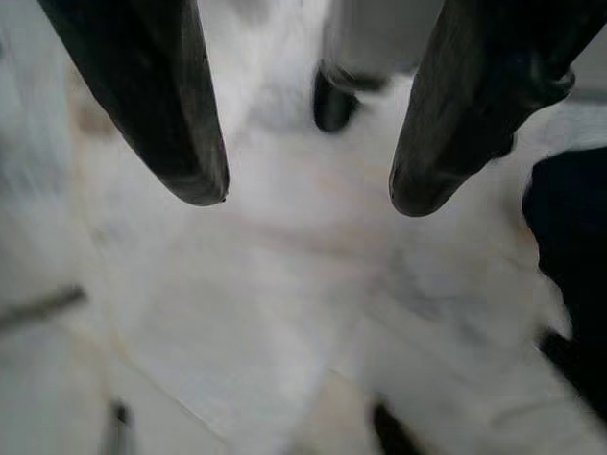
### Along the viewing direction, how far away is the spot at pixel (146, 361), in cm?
62.3 cm

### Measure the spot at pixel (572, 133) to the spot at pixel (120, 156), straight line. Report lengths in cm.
75.2 cm

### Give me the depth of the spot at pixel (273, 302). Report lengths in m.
0.621 m

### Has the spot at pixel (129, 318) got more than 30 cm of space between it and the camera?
yes

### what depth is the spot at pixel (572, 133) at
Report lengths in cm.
65.2 cm

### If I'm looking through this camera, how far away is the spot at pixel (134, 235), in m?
0.616 m

